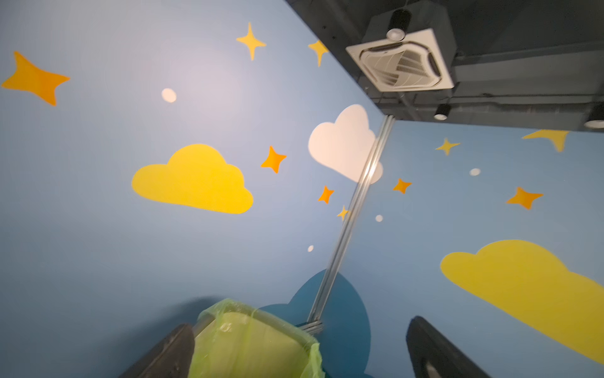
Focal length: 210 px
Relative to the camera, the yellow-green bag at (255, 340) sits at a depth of forty-eight centimetres.
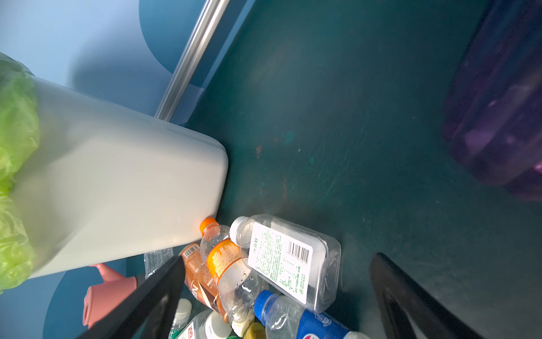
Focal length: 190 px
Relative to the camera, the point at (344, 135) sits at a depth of twenty-three centimetres.
